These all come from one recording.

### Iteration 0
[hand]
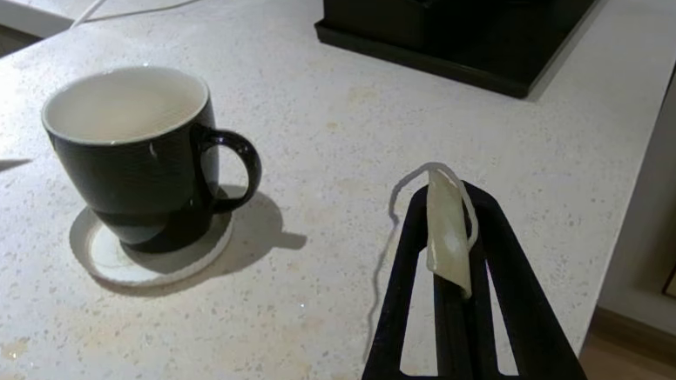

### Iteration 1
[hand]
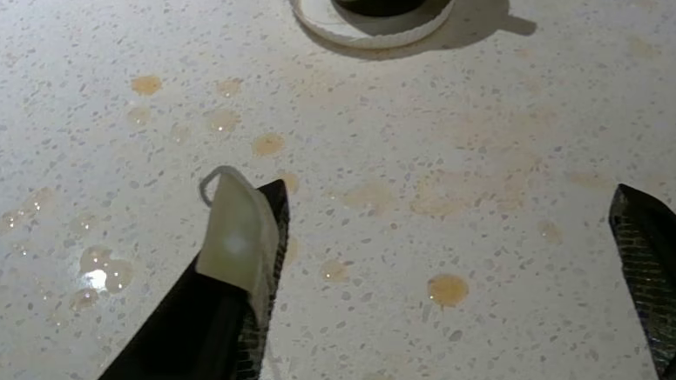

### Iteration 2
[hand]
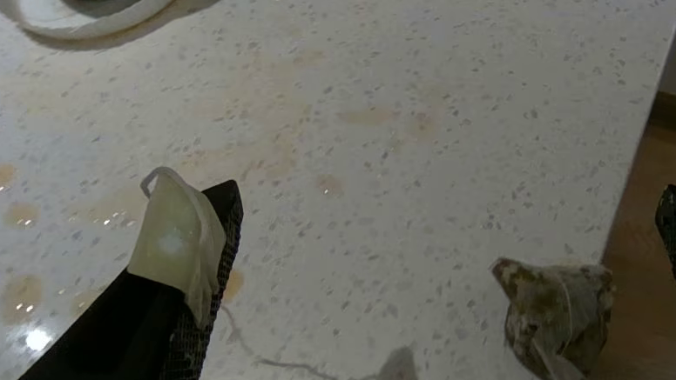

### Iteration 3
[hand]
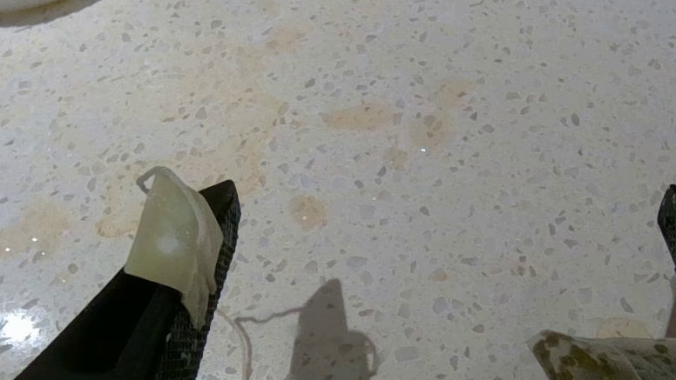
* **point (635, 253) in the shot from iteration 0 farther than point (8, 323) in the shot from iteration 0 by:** 80.4 cm
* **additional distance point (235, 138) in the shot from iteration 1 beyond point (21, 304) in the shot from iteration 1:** 4.6 cm
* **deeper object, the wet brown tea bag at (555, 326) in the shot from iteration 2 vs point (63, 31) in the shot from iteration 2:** point (63, 31) in the shot from iteration 2
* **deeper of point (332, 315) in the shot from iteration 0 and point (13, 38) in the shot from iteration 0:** point (13, 38) in the shot from iteration 0
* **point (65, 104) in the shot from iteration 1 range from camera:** 31.0 cm
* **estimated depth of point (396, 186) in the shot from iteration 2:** 21.7 cm
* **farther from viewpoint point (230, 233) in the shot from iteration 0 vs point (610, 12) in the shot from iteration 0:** point (610, 12) in the shot from iteration 0
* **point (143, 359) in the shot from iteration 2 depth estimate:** 8.0 cm
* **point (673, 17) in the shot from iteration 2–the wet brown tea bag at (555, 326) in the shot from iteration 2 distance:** 17.3 cm
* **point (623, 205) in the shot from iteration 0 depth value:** 40.2 cm
